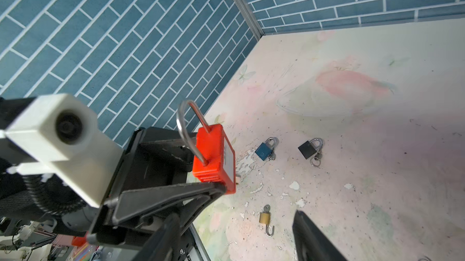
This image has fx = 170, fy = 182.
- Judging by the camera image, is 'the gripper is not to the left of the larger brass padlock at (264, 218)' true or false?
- false
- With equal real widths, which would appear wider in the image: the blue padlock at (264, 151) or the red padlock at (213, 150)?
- the red padlock
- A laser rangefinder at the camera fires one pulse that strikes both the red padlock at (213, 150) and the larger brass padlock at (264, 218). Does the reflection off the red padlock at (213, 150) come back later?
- no
